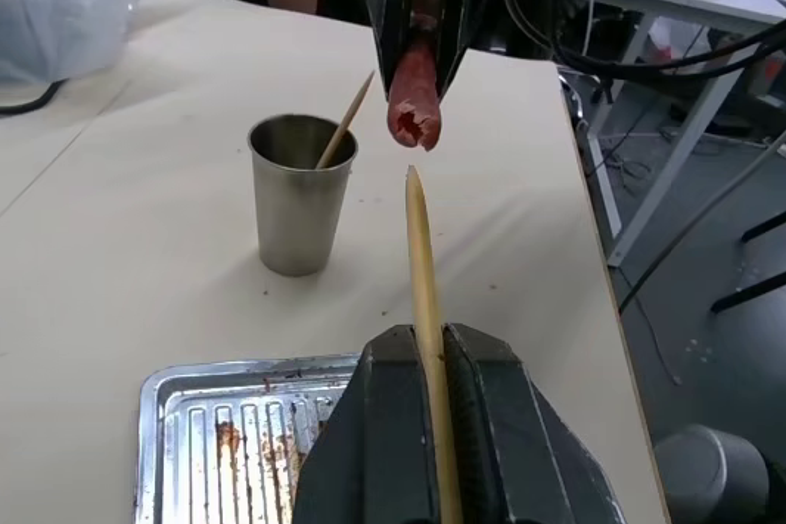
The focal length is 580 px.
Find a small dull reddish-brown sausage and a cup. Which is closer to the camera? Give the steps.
Small dull reddish-brown sausage: at (412, 96), depth ~ 14.5 cm
Cup: at (297, 194), depth ~ 31.8 cm
Compare the depths: 14.5 < 31.8
Answer: small dull reddish-brown sausage
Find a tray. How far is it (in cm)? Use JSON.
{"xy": [229, 430], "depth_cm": 27.6}
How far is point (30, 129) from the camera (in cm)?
44.3
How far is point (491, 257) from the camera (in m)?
0.408
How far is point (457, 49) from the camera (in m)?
0.165
